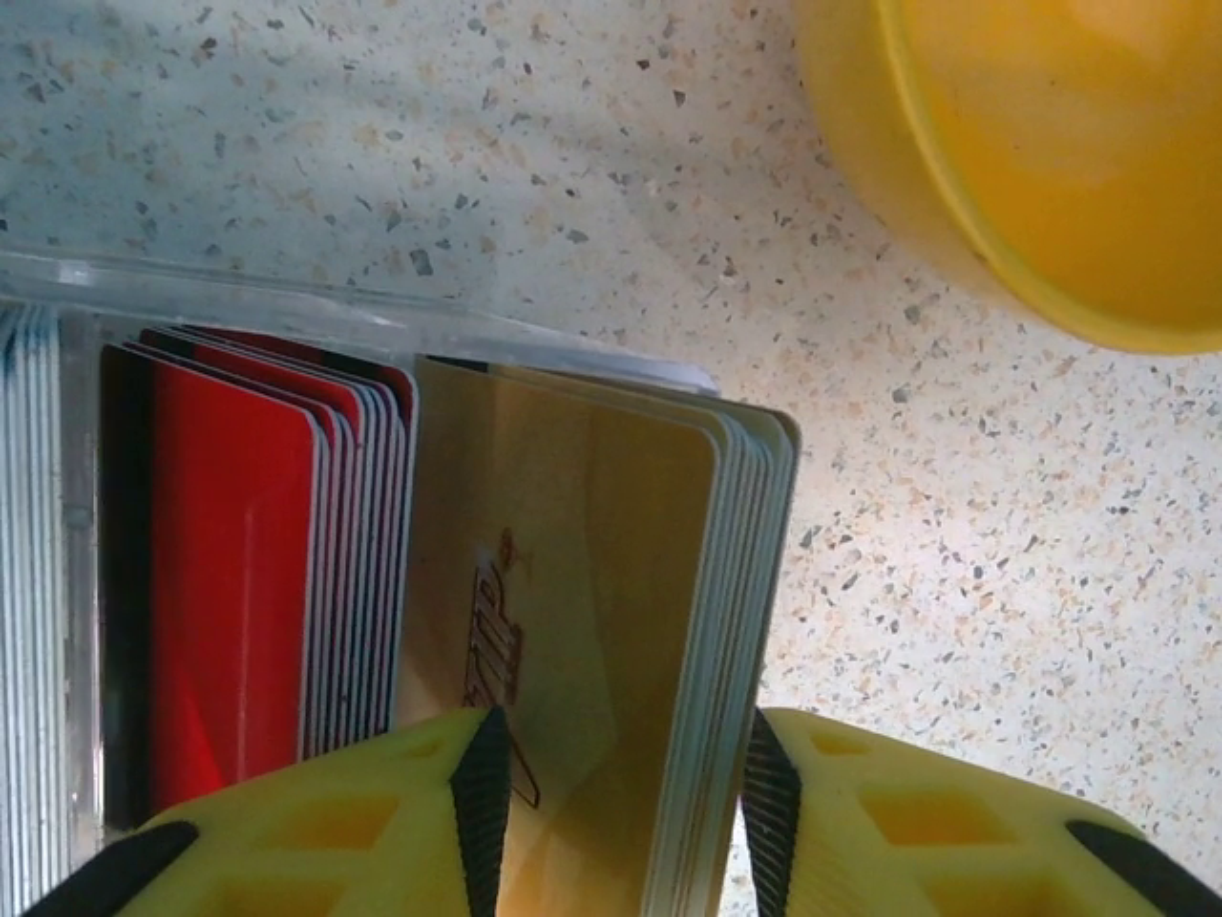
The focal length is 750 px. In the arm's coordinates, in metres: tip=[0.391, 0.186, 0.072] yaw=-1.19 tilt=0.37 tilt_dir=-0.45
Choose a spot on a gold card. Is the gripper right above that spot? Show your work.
Gold card: at (562, 507)
Going straight down, the gripper lands at: (624, 744)
Gap right in the picture ≈ -0.007 m
Gap up in the picture ≈ 0.031 m
Picture right, in the arm's axes = (cos(yaw), sin(yaw)) = (cos(-1.19), sin(-1.19)) = (0.372, -0.928)
Picture up, in the arm's axes = (-sin(yaw), cos(yaw)) = (0.928, 0.372)
Move = gap right × picture right + gap up × picture up = -0.007 × (0.372, -0.928) + 0.031 × (0.928, 0.372) = (0.026, 0.018) m
Target = tip + move = (0.391, 0.186) + (0.026, 0.018) = (0.417, 0.204) m
Distance to move = √(0.026² + 0.018²) = 0.032 m
Lined up (within 0.02 m)? 0.032 ≥ 0.02, so no
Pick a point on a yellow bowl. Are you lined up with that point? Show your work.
Yellow bowl: at (1033, 142)
Going straight down, the gripper lands at: (624, 744)
Gap right in the picture ≈ 0.098 m
Gap up in the picture ≈ 0.083 m
Picture right, in the arm's axes = (cos(yaw), sin(yaw)) = (cos(-1.19), sin(-1.19)) = (0.372, -0.928)
Picture up, in the arm's axes = (-sin(yaw), cos(yaw)) = (0.928, 0.372)
Move = gap right × picture right + gap up × picture up = 0.098 × (0.372, -0.928) + 0.083 × (0.928, 0.372) = (0.113, -0.060) m
Target = tip + move = (0.391, 0.186) + (0.113, -0.060) = (0.504, 0.126) m
Distance to move = √(0.113² + (-0.060)²) = 0.128 m
Lined up (within 0.02 m)? 0.128 ≥ 0.02, so no
